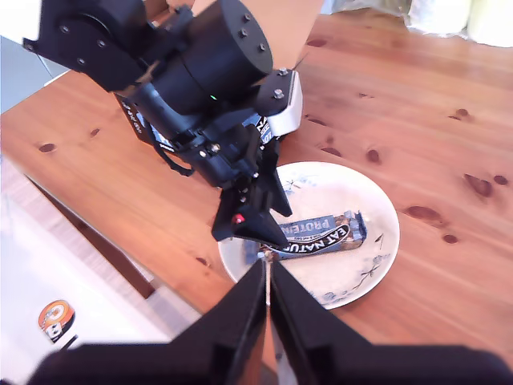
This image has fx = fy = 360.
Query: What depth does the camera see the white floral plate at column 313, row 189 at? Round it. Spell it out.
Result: forty-six centimetres
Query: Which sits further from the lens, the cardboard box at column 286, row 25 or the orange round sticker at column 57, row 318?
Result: the cardboard box
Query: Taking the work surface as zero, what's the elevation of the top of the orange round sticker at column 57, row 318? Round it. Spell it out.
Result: two centimetres
